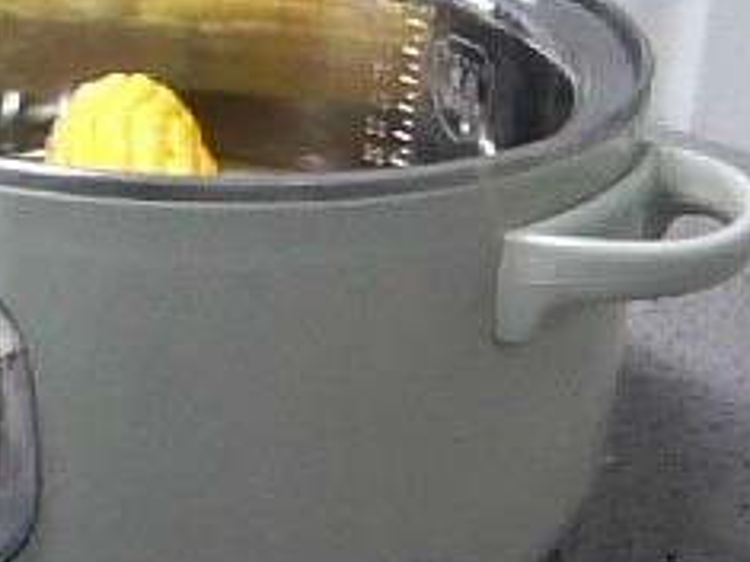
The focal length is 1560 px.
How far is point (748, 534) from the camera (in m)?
0.442
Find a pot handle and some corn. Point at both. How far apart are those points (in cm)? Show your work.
Pot handle: at (582, 253), depth ≈ 30.4 cm
Corn: at (119, 119), depth ≈ 41.8 cm
Gap across the image ≈ 12.3 cm
Depth gap = 41.8 - 30.4 = 11.4 cm
Total distance = sqrt(gap across the image^2 + depth gap^2) = sqrt(12.3^2 + 11.4^2) = 16.8 cm
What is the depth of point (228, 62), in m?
0.492
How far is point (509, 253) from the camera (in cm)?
30.9
